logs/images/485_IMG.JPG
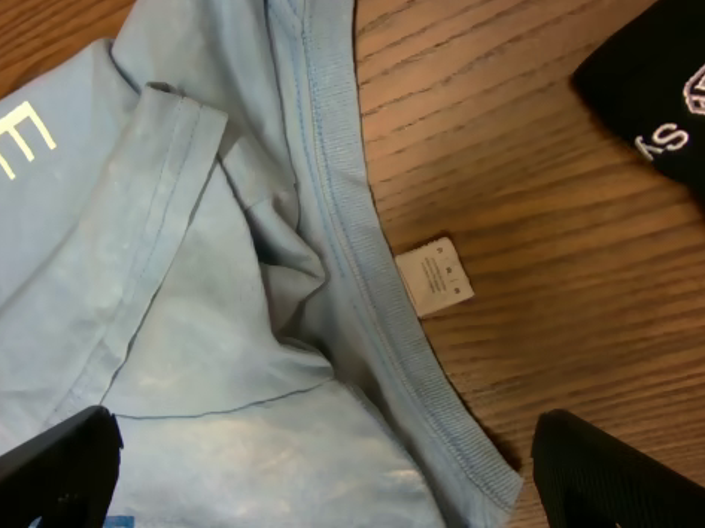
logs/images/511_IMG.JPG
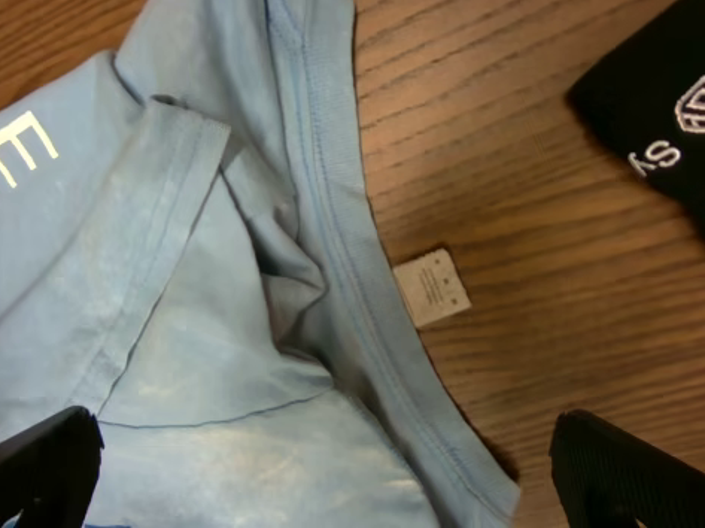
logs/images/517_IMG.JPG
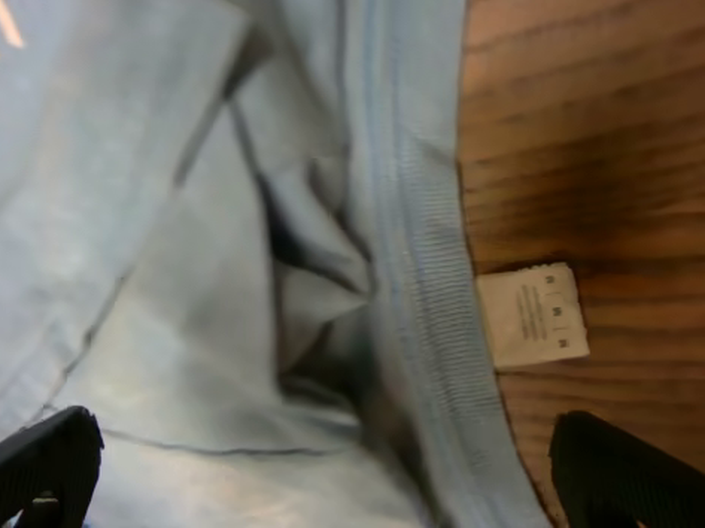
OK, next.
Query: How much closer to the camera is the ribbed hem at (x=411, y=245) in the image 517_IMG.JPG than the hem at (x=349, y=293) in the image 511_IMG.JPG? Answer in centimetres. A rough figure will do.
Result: 7 centimetres
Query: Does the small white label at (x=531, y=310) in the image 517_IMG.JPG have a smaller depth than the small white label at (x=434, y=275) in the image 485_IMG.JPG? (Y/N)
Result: Y
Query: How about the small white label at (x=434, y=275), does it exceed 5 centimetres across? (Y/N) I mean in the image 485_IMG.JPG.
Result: N
